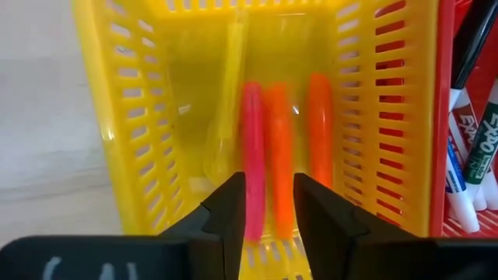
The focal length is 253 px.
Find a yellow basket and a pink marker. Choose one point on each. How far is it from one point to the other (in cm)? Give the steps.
Yellow basket: pixel (117, 133), depth ≈ 7.6 cm
Pink marker: pixel (251, 156), depth ≈ 12.7 cm
Offset in the image plane ≈ 4.2 cm
Depth offset = 12.7 − 7.6 = 5.1 cm
Straight-line distance = √(offset in the image plane² + depth offset²) = √(4.2² + 5.1²) = 6.6 cm
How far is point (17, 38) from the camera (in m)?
0.113
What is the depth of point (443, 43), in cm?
8.2
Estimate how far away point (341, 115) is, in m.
0.130
